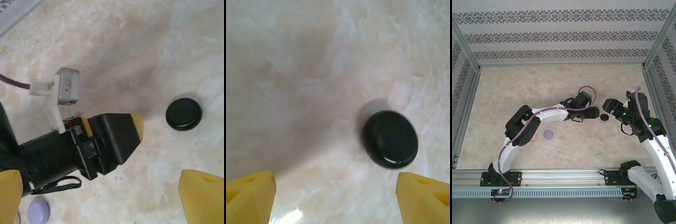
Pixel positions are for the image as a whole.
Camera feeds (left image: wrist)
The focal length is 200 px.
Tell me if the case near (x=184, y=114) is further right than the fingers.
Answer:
Yes
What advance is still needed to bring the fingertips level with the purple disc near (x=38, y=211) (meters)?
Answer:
0.190 m
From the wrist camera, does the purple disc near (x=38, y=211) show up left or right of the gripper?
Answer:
Left
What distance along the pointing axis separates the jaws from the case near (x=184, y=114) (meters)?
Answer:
0.171 m
